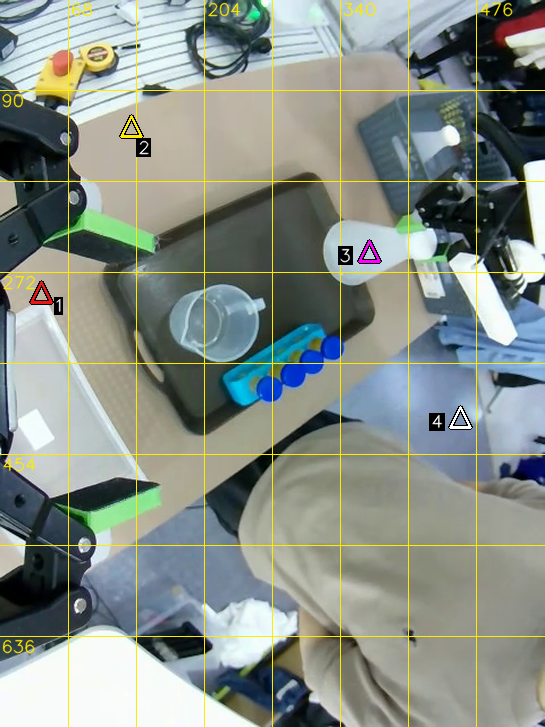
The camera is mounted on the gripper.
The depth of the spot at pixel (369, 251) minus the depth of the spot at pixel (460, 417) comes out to -1843 millimeters.
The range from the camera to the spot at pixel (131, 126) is 527 millimeters.
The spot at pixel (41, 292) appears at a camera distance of 502 millimeters.
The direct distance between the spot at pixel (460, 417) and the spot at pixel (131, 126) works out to 2348 millimeters.
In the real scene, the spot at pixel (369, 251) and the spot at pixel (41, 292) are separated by 429 millimeters, point to point.
